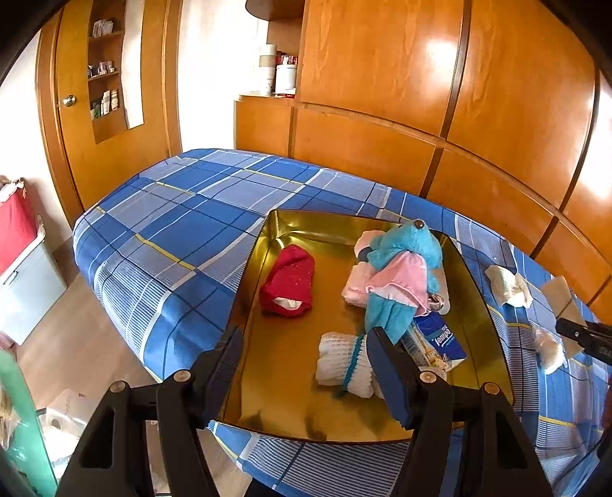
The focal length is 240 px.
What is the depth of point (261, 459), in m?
0.155
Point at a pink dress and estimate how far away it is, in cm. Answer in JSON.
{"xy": [402, 275], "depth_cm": 20.9}
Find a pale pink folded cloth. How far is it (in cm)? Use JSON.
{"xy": [354, 285], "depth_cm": 24.7}
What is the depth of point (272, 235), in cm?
33.3
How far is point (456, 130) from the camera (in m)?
0.380
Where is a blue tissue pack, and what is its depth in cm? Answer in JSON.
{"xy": [440, 340], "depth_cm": 20.3}
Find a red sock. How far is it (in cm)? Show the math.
Location: (289, 281)
Opposite edges: (266, 279), (312, 282)
Apparent size = sqrt((312 - 266)**2 + (282 - 279)**2) = 46 px
Actual size ~ 5.1 cm
Depth = focal length * actual size / apparent size = 240 * 5.1 / 46 = 26.6 cm
